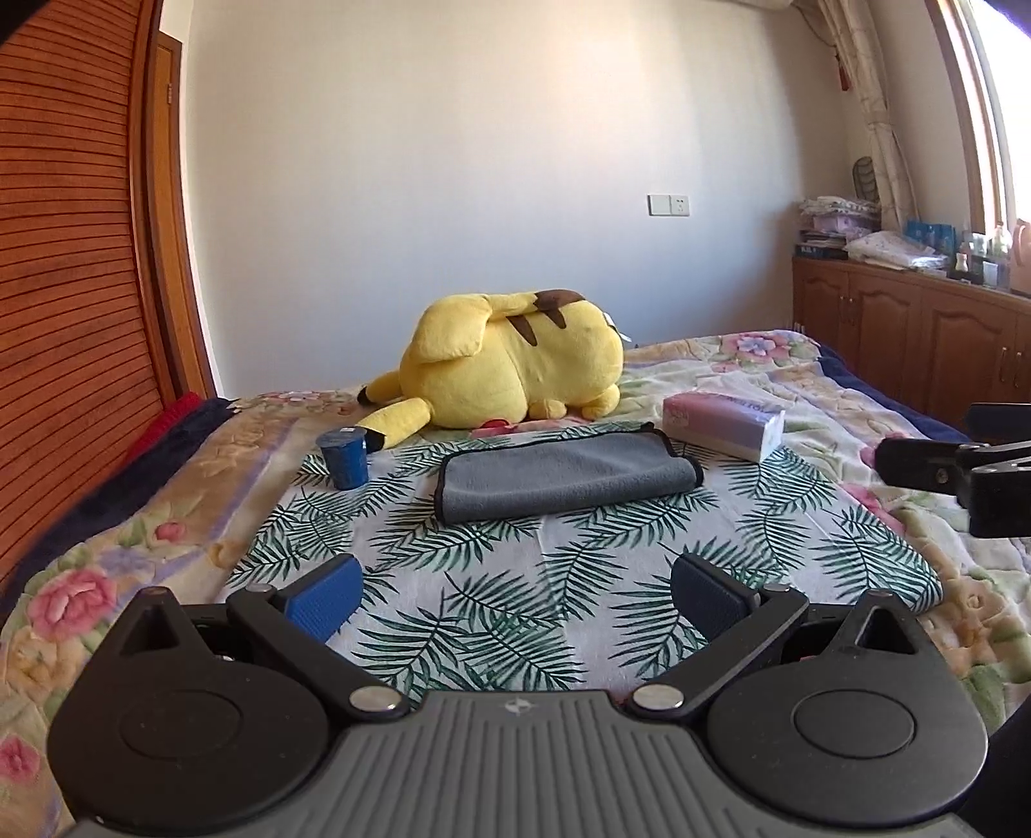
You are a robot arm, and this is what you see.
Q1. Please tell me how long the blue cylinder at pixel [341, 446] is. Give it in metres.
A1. 0.077m

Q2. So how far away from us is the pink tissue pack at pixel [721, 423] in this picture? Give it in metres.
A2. 0.576m

